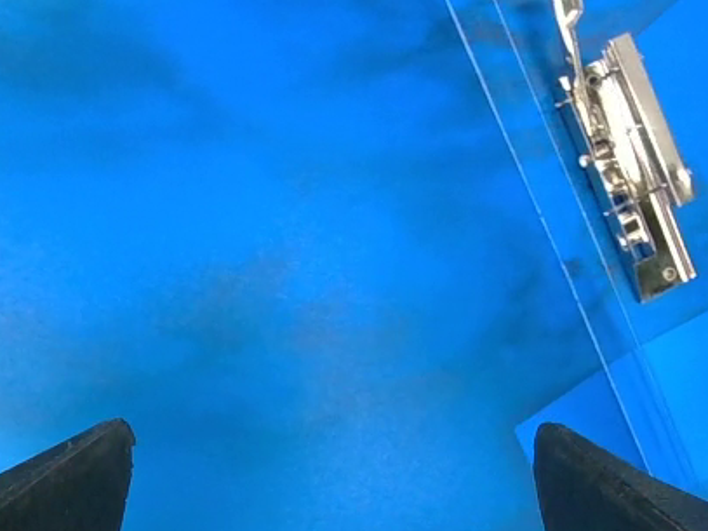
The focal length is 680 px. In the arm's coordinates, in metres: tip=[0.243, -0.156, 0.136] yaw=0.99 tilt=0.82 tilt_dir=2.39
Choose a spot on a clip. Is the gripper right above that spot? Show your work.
Clip: pixel (644, 180)
Spot straight below the gripper: (287, 378)
Offset right in the picture ≈ 0.145 m
Offset up in the picture ≈ 0.080 m
Picture right, in the arm's axes = (cos(yaw), sin(yaw)) = (cos(0.99), sin(0.99)) = (0.549, 0.836)
Picture up, in the arm's axes = (-sin(yaw), cos(yaw)) = (-0.836, 0.549)
Move = offset right × picture right + offset up × picture up = 0.145 × (0.549, 0.836) + 0.080 × (-0.836, 0.549) = (0.013, 0.165) m
Target = tip + move = (0.243, -0.156) + (0.013, 0.165) = (0.256, 0.009) m
Length of the move = √(0.013² + 0.165²) = 0.166 m
Lined up (within 0.02 m)? 0.166 ≥ 0.02, so no
